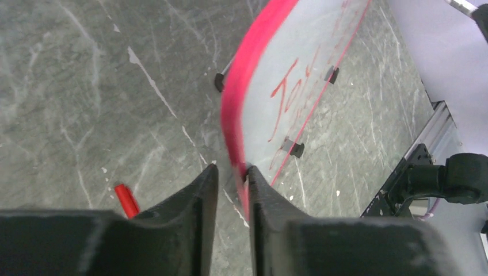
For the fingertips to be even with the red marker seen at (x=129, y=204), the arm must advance 0.03 m.
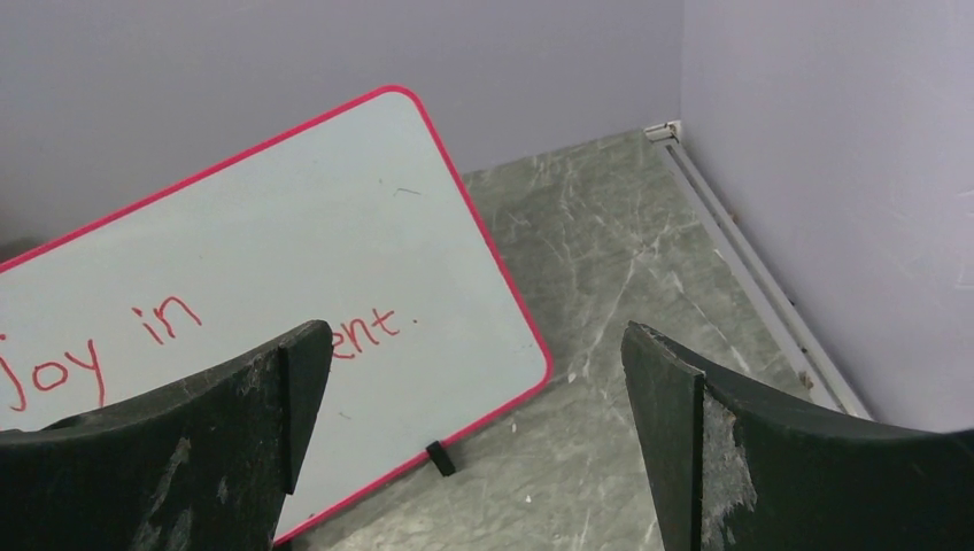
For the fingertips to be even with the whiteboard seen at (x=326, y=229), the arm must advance 0.21 m.
